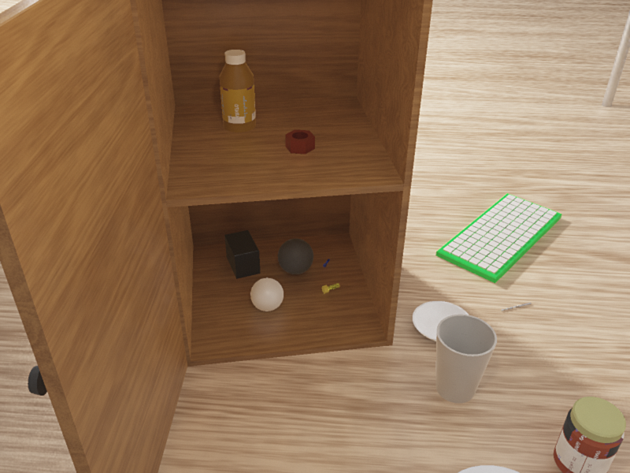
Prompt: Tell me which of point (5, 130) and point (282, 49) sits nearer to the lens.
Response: point (5, 130)

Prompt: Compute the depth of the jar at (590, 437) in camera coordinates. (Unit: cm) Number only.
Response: 74.5

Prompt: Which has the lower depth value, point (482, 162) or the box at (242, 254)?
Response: box at (242, 254)

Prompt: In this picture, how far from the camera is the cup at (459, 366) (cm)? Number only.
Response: 84.4

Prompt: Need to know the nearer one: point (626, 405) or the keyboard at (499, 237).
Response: point (626, 405)

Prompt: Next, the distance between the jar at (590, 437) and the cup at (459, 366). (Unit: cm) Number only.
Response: 18.2

